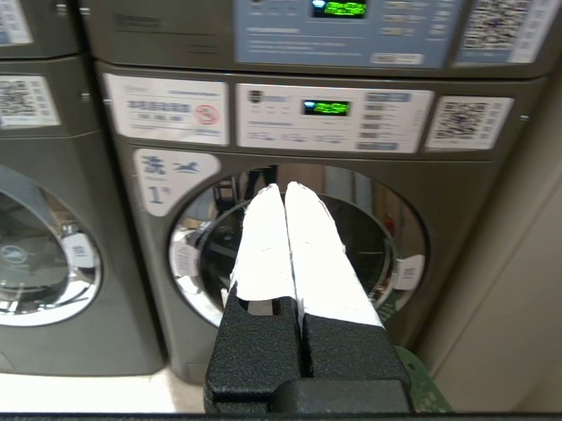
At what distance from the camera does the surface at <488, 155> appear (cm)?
64.1 centimeters
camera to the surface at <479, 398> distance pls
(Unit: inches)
41.7 inches
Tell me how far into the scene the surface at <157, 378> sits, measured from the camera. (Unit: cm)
119.0 centimeters
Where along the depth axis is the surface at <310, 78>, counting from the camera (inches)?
21.5 inches
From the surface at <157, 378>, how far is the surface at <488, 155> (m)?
1.101 meters
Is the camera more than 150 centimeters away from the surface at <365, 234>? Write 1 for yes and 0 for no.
0
